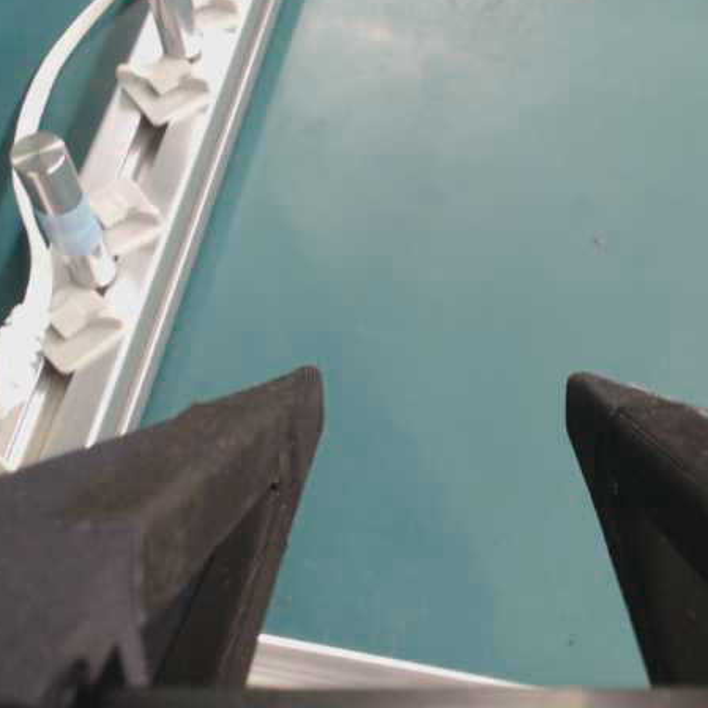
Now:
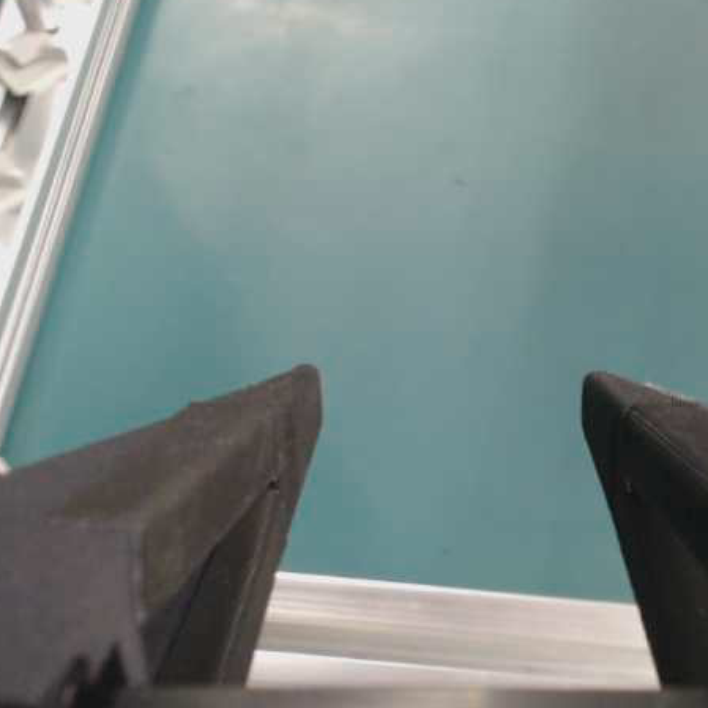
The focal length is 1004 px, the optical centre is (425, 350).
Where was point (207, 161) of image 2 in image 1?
[336, 201]
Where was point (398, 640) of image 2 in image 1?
out of view
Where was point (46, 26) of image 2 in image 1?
[187, 53]
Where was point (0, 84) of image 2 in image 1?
[137, 111]
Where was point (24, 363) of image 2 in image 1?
[144, 403]
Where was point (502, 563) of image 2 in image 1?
[624, 656]
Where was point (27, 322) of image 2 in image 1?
[150, 362]
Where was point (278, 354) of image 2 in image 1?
[401, 412]
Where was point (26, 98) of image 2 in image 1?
[164, 129]
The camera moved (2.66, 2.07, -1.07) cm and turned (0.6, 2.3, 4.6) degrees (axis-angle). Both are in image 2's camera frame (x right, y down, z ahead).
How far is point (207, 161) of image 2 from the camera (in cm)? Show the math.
Same point in image 1: (336, 201)
Lens distortion: small
With the camera's turn undone = (336, 201) rotated by (-0.6, -2.3, -4.6) degrees = (284, 220)
Disparity in x = 284 - 207 = 77 px
Pixels from centre = 284 - 425 = -141 px
Depth = (focal length * move right - pixels from centre * move ahead) / disparity = (1004 * 2.66 - (-141) * (-1.07)) / 77 = (2670.64 - 150.87) / 77 = 2519.77 / 77 = 32.7 cm
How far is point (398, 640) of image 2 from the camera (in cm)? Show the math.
Same point in image 1: out of view, so can't triangulate
Depth by eye ≈ 23.8 cm
